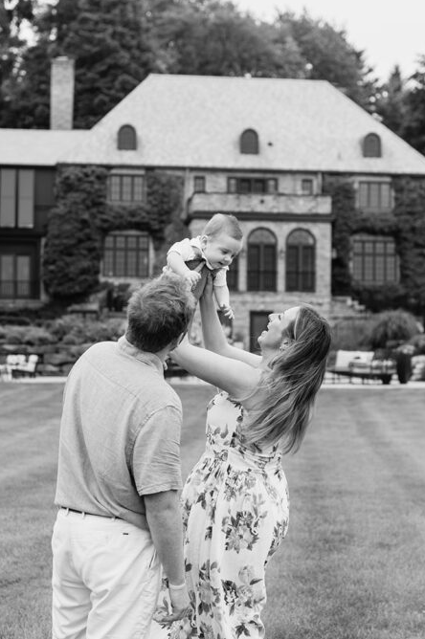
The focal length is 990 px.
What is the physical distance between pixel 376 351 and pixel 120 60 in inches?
963

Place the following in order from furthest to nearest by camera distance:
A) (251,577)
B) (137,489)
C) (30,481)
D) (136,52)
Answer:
(136,52) → (30,481) → (251,577) → (137,489)

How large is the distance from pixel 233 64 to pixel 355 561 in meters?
53.2

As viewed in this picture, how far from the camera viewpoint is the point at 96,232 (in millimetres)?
40153

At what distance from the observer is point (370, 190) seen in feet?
134

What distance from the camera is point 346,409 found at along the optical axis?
64.1 feet

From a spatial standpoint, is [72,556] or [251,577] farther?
[251,577]

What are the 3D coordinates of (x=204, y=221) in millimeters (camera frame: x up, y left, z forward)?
(3861, 328, 39451)

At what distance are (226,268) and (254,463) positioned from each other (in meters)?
0.74

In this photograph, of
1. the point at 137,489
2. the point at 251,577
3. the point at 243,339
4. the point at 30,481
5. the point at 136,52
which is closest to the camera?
the point at 137,489

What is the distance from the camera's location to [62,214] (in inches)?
1575

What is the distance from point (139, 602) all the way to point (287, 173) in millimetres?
38072

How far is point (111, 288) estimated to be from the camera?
38085 mm

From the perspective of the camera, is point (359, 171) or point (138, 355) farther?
point (359, 171)

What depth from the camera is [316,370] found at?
368 centimetres

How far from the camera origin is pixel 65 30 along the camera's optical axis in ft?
178

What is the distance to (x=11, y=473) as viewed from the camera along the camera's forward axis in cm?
1057

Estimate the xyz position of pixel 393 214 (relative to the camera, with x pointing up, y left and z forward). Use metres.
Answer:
(4.23, -7.36, 40.87)

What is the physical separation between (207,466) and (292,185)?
37311 millimetres

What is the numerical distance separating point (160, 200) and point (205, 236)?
36.8 metres

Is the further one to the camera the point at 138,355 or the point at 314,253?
the point at 314,253

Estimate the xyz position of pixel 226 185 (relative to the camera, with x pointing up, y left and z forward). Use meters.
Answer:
(5.40, -0.55, 40.37)

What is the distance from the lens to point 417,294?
40.6 metres
